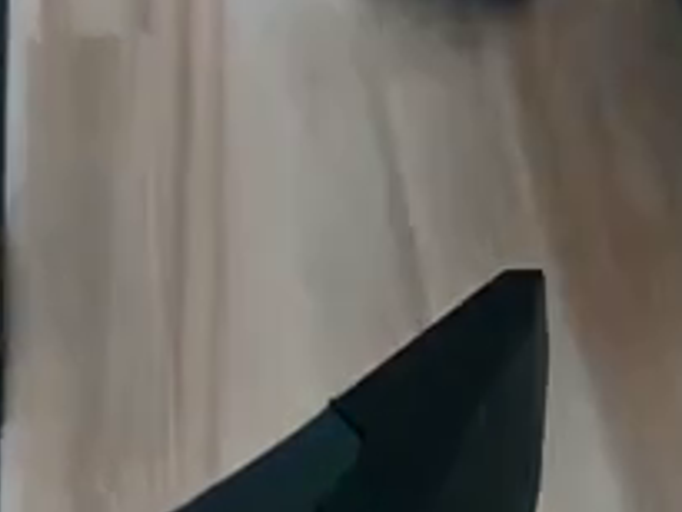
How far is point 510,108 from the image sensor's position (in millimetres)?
443

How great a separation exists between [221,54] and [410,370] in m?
0.393

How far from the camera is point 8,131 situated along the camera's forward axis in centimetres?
45.1

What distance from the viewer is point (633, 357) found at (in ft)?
1.277

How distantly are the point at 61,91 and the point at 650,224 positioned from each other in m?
0.236

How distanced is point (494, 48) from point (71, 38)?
0.557 ft

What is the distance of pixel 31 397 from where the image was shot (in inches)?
15.75

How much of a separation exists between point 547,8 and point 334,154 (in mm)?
118

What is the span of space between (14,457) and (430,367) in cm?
32.8

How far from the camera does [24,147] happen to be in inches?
17.56

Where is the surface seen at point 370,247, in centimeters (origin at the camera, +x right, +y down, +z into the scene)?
(1.3, -0.3, 41.7)

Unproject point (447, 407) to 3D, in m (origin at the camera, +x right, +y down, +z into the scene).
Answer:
(0.008, 0.010, 0.077)

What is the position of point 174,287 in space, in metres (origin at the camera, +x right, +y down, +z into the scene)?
(-0.055, 0.010, 0.415)

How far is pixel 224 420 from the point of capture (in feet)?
1.283

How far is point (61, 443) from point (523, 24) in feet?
0.786

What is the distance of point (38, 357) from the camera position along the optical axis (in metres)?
0.406

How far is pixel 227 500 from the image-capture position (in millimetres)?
68

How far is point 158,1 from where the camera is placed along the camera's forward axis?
1.566 ft
